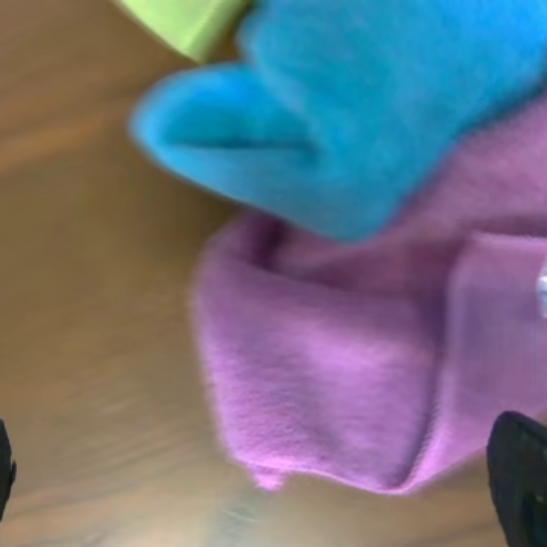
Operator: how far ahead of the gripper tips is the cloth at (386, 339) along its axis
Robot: 11.0cm or so.
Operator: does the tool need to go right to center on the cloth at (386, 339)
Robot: yes
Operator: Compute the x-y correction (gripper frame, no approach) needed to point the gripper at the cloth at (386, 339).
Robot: Shift 6.2cm to the right and 4.4cm down.
